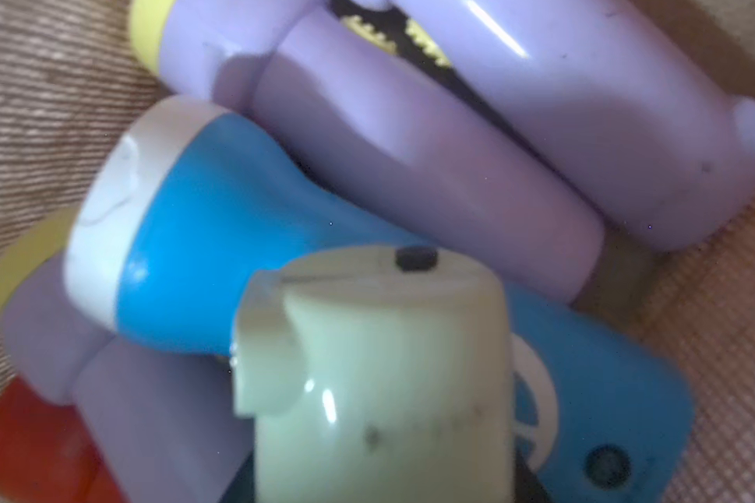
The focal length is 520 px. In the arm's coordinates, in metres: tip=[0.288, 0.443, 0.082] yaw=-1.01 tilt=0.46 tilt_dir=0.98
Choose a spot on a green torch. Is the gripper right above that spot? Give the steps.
Green torch: at (376, 397)
Spot straight below the gripper: (386, 474)
Error right in the image: about 0.004 m
Error up in the image: about 0.026 m
Image right, in the arm's axes = (cos(yaw), sin(yaw)) = (cos(-1.01), sin(-1.01)) = (0.532, -0.847)
Image up, in the arm's axes = (-sin(yaw), cos(yaw)) = (0.847, 0.532)
Move = error right * image right + error up * image up = 0.004 * (0.532, -0.847) + 0.026 * (0.847, 0.532) = (0.024, 0.010) m
New position = tip + move = (0.288, 0.443) + (0.024, 0.010) = (0.312, 0.453) m
Distance to move = sqrt(0.024^2 + 0.010^2) = 0.026 m
Lined up (within 0.02 m)? 0.026 >= 0.02, so no
